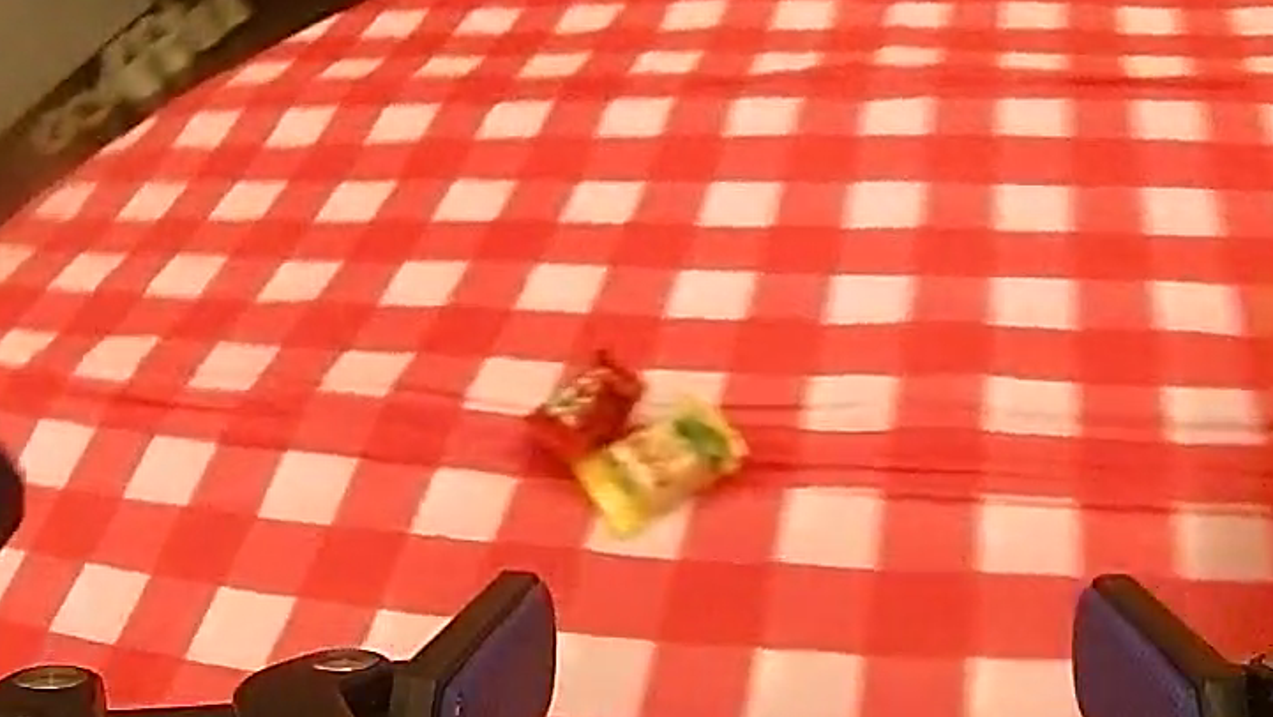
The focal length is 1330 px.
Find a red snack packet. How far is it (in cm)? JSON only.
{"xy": [587, 414], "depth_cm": 38.8}
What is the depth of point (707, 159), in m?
0.53
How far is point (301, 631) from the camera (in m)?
0.35
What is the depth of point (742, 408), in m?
0.41
